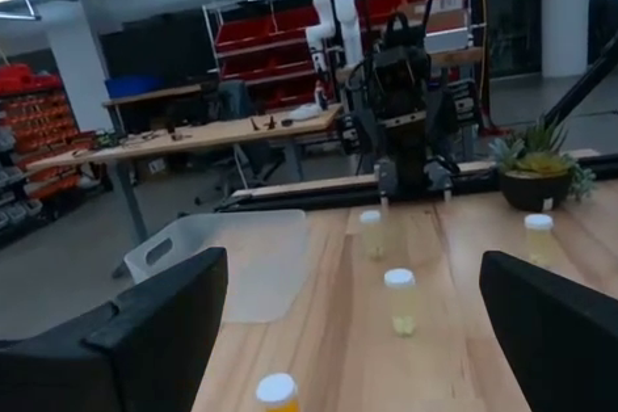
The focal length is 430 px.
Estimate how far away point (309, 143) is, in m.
4.031
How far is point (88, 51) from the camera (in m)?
4.493
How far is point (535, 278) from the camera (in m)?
0.087
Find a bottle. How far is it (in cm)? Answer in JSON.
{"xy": [276, 387], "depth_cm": 28.4}
